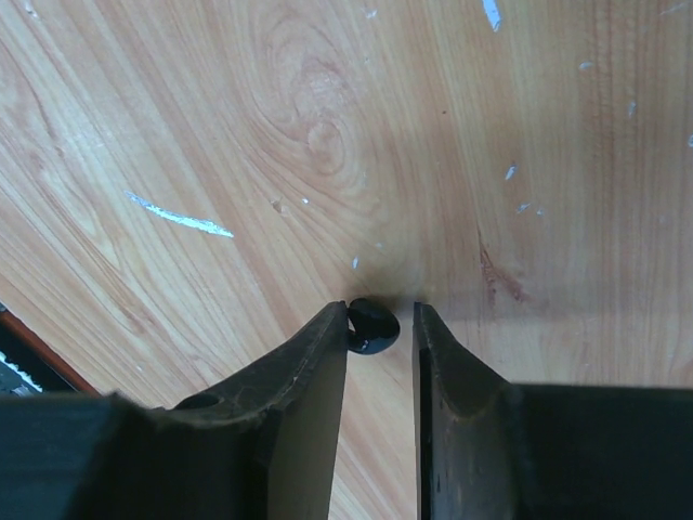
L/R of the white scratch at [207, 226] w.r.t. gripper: Left.
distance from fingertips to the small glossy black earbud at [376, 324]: 0.004 m.
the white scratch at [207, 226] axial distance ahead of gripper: 0.018 m.
